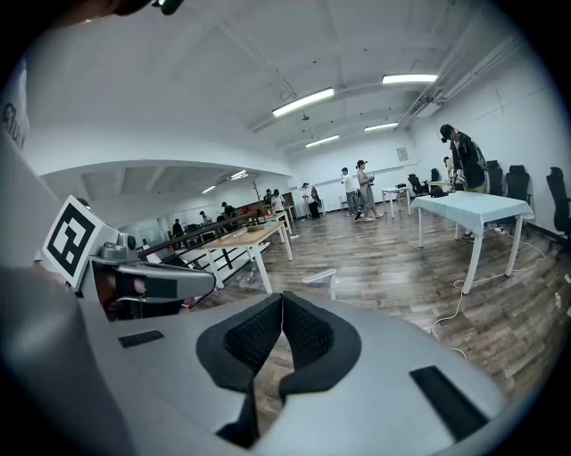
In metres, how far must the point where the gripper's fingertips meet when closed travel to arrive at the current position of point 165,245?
2.050

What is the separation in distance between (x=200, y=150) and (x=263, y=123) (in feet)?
7.161

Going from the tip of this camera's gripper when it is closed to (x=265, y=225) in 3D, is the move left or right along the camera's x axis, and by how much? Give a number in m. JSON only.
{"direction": "left", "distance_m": 0.296}

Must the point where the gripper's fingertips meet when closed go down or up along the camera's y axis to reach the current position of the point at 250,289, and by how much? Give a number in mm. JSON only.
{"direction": "down", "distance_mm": 874}

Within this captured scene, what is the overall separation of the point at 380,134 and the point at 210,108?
6.256 metres

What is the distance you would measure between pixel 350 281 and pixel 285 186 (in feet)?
17.592

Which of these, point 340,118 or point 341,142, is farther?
point 341,142

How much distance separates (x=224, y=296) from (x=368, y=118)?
631.8 centimetres

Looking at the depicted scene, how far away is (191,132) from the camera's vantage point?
1886 mm

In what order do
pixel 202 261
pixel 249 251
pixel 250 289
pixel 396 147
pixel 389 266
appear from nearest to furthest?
pixel 389 266 → pixel 250 289 → pixel 249 251 → pixel 202 261 → pixel 396 147

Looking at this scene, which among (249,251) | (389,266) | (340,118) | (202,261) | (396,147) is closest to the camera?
(389,266)

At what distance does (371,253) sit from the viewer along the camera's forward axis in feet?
6.132

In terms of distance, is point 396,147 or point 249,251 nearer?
point 249,251

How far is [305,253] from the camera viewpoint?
2570mm

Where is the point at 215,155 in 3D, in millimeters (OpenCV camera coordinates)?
(-1391, -1428, 2401)

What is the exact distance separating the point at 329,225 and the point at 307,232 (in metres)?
0.744

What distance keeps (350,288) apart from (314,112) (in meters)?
4.515

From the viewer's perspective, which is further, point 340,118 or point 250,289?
point 340,118

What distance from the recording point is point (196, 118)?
1951 mm

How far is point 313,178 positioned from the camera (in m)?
6.030

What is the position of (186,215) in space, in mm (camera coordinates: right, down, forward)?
(-4355, -417, 5309)

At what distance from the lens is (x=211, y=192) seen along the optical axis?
18.822 ft

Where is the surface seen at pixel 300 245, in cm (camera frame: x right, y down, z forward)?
(38.1, 46.7, 307.8)

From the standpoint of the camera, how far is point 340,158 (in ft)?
17.550

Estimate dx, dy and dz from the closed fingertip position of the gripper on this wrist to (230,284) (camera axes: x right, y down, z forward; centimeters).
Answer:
(-86.1, 92.1, 191.4)

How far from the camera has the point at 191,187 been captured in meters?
5.403

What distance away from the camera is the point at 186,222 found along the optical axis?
5297 mm
